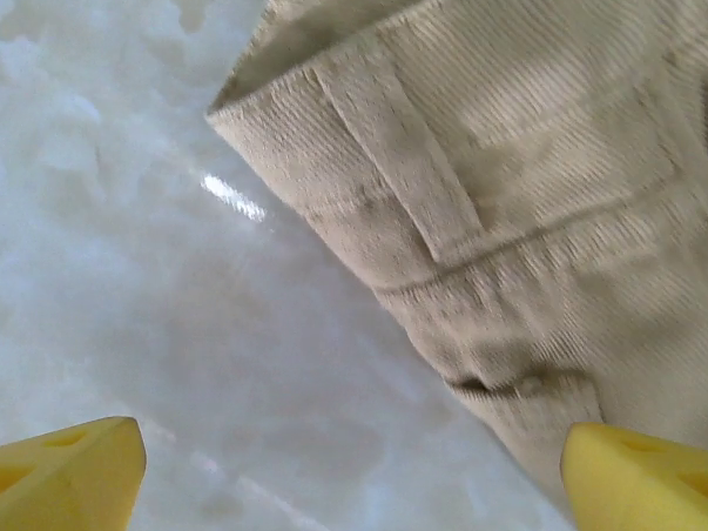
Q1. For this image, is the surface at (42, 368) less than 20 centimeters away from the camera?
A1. Yep

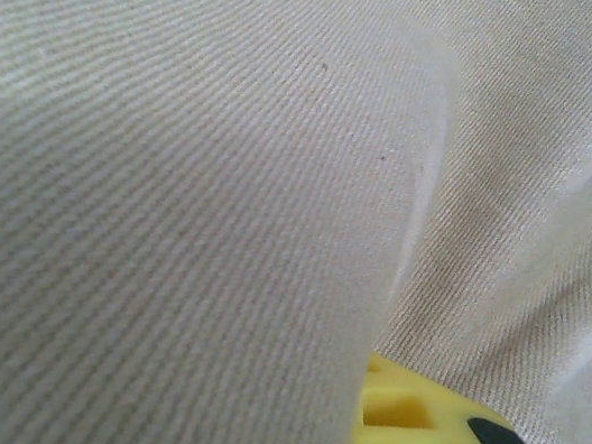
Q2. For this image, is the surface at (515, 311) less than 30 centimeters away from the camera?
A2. Yep

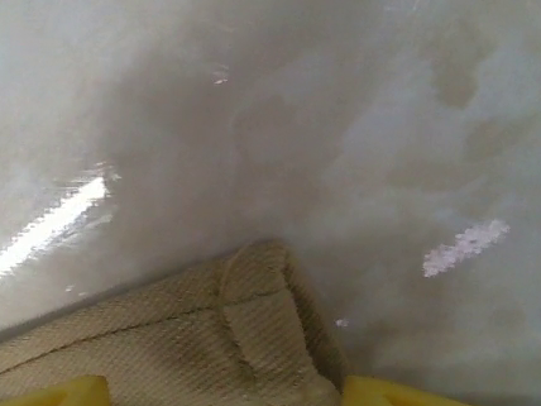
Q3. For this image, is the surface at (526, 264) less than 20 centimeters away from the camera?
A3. Yep

